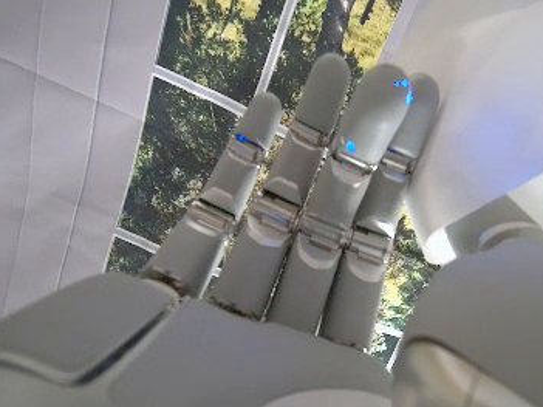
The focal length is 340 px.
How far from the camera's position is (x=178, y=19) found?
420 millimetres

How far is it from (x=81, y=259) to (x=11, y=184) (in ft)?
0.36

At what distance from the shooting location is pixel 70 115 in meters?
0.46

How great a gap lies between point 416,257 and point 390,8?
30.3cm

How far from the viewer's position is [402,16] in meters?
0.41

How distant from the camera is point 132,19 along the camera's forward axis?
42.1 centimetres

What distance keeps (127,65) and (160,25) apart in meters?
0.06

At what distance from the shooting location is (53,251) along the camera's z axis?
0.51 metres

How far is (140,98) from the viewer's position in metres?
0.45

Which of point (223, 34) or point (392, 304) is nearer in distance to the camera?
point (223, 34)

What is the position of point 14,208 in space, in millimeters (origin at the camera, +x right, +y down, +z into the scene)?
(-311, 10, 502)

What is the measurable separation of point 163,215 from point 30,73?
0.618 ft

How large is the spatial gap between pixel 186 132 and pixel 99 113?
0.09 m

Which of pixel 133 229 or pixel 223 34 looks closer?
pixel 223 34

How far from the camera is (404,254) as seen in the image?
478 mm

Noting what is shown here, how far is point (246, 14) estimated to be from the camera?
41.8 cm

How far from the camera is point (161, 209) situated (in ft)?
1.60

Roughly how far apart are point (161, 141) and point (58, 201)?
0.15 m

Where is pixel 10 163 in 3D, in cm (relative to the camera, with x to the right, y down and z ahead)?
(-29.9, -3.9, 48.1)

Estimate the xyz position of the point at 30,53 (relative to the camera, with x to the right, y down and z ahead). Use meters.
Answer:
(-0.244, -0.141, 0.435)
